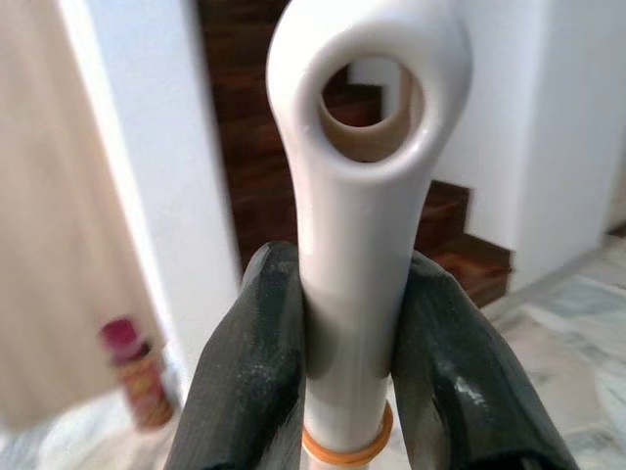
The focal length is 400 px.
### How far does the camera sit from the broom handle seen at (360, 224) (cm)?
6.2 centimetres

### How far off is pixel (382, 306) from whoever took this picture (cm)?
7.2 centimetres

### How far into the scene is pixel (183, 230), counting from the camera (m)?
0.734 metres

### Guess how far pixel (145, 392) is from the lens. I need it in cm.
100.9 centimetres

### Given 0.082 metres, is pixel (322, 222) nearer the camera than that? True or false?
true

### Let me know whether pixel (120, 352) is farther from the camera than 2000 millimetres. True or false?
false

